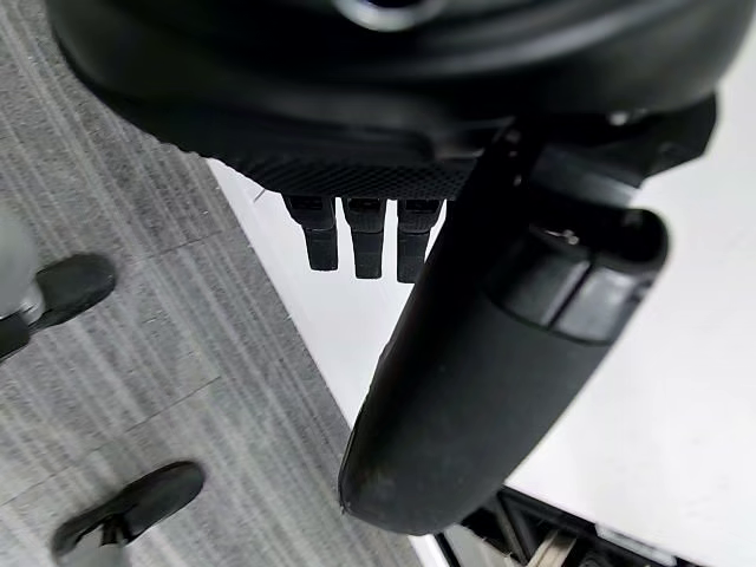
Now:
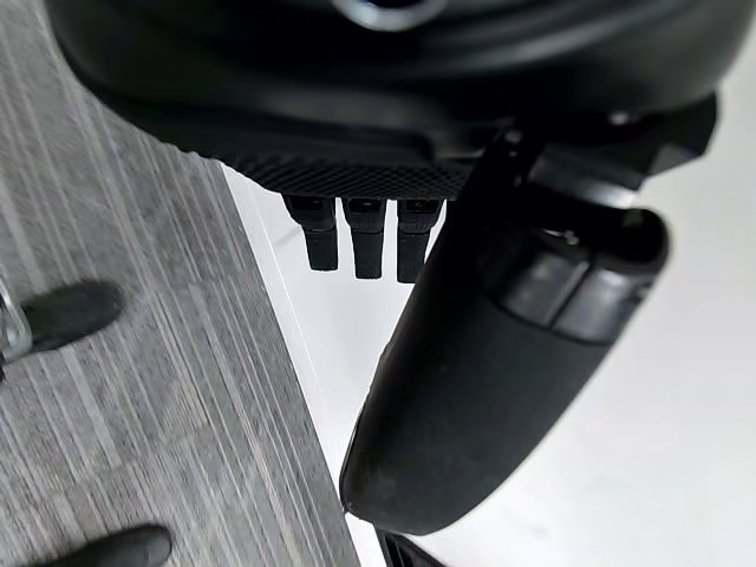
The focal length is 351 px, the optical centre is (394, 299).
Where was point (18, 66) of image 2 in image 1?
out of view
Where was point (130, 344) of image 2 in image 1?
[131, 310]
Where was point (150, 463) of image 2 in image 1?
[172, 416]
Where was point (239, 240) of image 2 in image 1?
[217, 199]
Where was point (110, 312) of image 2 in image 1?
[106, 283]
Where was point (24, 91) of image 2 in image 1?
out of view
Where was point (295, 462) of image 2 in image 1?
[308, 402]
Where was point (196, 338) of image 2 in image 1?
[194, 299]
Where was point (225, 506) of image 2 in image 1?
[248, 445]
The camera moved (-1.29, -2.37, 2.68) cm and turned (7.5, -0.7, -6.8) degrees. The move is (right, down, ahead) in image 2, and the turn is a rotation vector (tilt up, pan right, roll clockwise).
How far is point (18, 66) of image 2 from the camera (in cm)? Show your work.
Match in image 1: out of view, so can't triangulate
Estimated depth ≈ 43.9 cm
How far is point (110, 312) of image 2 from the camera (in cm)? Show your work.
Match in image 1: (106, 283)
Lens distortion: small
Corrected for the turn = (106, 283) rotated by (-7.5, 0.7, 6.8) degrees = (115, 295)
Parallax in y = 295 - 312 = -17 px
Pixels from centre = 295 - 299 = -4 px
Depth = (focal length × move down - pixels from centre × move ahead) / parallax = (351 × (-2.37) - (-4) × 2.68) / (-17) = (-831.87 - (-10.72)) / (-17) = -821.15 / (-17) = 48.3 cm
